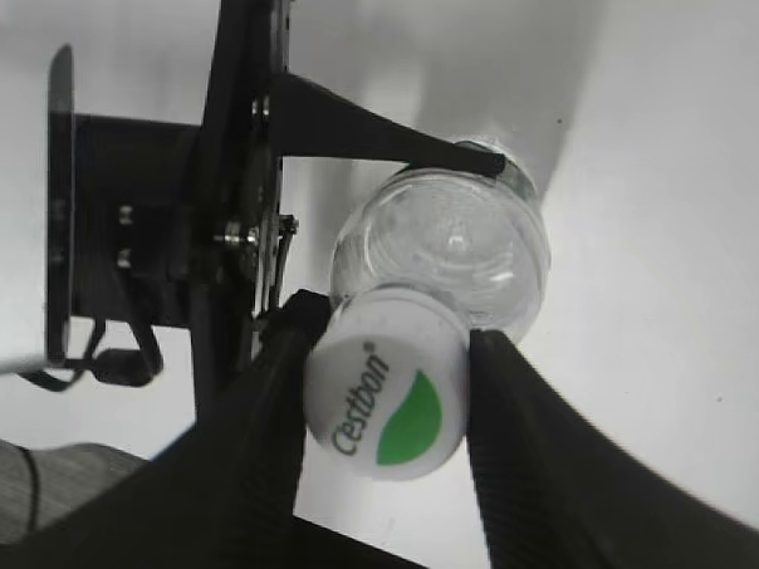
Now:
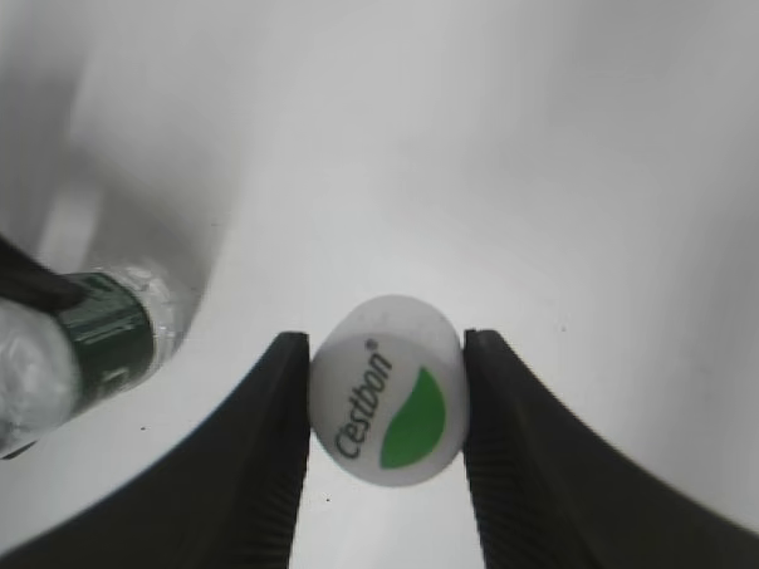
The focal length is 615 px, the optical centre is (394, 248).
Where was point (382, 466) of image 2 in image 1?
moved
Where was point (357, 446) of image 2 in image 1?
moved
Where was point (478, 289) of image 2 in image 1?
out of view
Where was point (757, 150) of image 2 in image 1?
out of view
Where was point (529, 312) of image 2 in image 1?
out of view
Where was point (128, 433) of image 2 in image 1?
hidden
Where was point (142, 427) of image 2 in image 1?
hidden
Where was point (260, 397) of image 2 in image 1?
on the gripper
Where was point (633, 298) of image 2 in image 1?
out of view
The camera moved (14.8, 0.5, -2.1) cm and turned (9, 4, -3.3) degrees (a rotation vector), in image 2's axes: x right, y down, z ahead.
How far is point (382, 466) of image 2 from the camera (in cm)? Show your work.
Same point in image 1: it moved, so can't triangulate
Estimated depth: about 11.3 cm
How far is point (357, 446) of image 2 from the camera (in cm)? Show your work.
Same point in image 1: it moved, so can't triangulate
Estimated depth: about 11.3 cm
